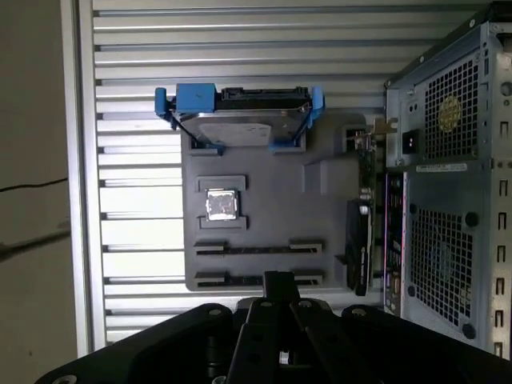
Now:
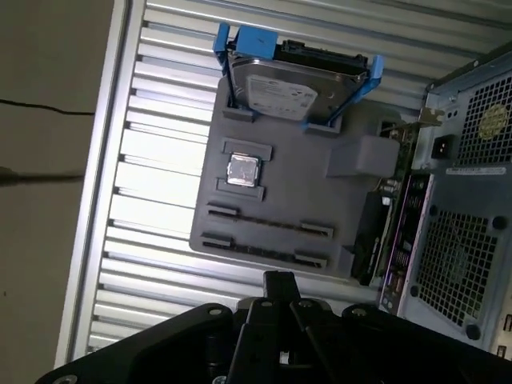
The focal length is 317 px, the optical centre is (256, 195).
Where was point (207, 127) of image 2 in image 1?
[179, 169]
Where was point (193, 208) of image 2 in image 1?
[182, 250]
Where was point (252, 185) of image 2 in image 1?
[234, 217]
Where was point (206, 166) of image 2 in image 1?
[185, 207]
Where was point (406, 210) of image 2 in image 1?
[389, 209]
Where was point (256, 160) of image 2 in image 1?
[232, 192]
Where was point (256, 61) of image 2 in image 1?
[200, 114]
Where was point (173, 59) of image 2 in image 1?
[132, 110]
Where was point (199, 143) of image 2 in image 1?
[175, 186]
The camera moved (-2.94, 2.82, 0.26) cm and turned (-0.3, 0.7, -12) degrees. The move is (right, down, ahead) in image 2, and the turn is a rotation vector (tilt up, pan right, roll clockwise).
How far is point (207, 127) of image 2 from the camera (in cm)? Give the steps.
Match in image 1: (179, 169)
Lens distortion: small
Corrected for the turn = (179, 169) rotated by (0.3, -0.7, 12) degrees = (182, 151)
Shift in x = 182 − 207 = -25 px
Pixels from centre = 182 − 256 = -74 px
Depth = (focal length × move right − pixels from centre × move ahead) ÷ shift = (317 × (-2.94) − (-74) × 0.26) ÷ (-25) = (-931.98 − (-19.24)) ÷ (-25) = -912.74 ÷ (-25) = 36.5 cm
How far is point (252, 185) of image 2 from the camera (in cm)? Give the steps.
Match in image 1: (234, 217)
Lens distortion: small
Corrected for the turn = (234, 217) rotated by (0.3, -0.7, 12) degrees = (226, 210)
Shift in x = 226 − 252 = -26 px
Pixels from centre = 226 − 256 = -30 px
Depth = (focal length × move right − pixels from centre × move ahead) ÷ shift = (317 × (-2.94) − (-30) × 0.26) ÷ (-26) = (-931.98 − (-7.8)) ÷ (-26) = -924.18 ÷ (-26) = 35.5 cm
